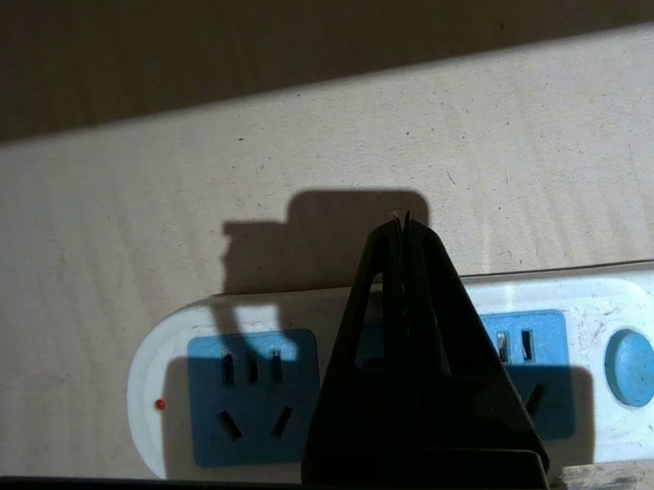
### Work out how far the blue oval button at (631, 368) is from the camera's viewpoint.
about 11.2 centimeters

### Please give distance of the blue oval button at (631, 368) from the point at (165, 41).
about 17.5 centimeters

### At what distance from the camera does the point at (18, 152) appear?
about 15.7 centimeters

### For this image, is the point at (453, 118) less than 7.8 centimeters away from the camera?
no

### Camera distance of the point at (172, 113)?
about 15.3 centimeters

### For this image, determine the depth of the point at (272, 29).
about 15.1 centimeters

